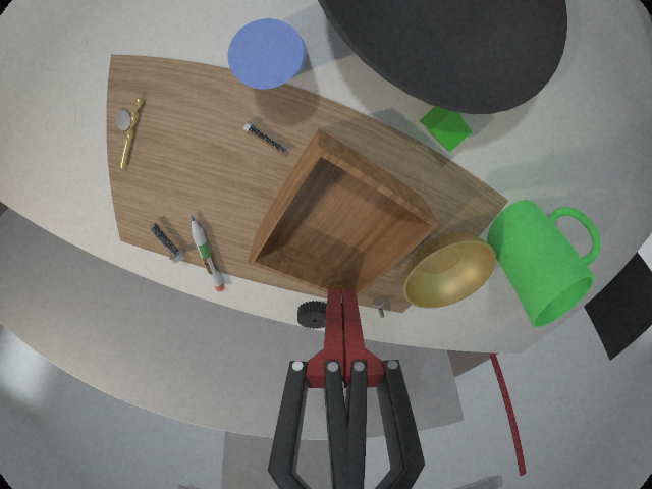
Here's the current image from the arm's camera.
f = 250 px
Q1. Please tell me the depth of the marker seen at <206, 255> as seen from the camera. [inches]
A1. ~9.2 in.

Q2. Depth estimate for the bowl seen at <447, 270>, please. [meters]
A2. ~0.272 m.

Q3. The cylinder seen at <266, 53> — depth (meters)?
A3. ~0.100 m.

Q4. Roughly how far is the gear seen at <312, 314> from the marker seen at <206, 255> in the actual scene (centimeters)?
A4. ~14.6 cm.

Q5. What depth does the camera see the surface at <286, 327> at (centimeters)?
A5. ~68.5 cm.

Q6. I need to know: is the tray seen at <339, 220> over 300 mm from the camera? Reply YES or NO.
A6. NO.

